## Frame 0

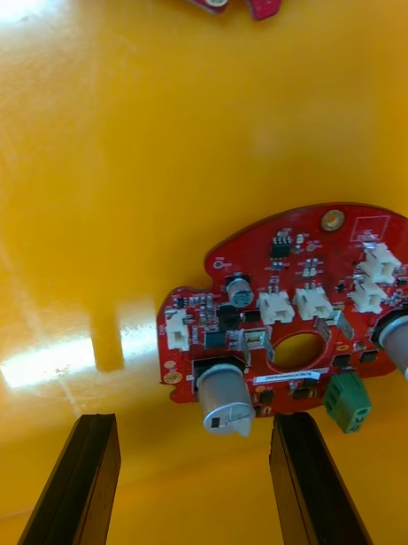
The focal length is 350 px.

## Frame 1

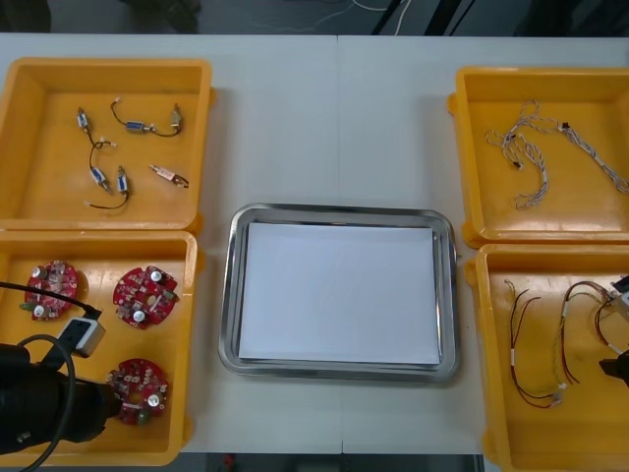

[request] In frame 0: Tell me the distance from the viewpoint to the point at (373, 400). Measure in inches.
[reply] 5.8 inches
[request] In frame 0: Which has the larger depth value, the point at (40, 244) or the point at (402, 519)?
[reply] The point at (402, 519)
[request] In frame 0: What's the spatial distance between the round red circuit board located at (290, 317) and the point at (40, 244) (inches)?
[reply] 2.8 inches
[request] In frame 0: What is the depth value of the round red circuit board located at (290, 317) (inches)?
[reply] 3.9 inches
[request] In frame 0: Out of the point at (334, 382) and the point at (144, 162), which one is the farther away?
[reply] The point at (334, 382)
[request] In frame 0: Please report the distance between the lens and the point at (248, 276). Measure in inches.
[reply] 3.7 inches
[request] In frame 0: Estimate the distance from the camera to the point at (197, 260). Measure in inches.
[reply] 4.1 inches
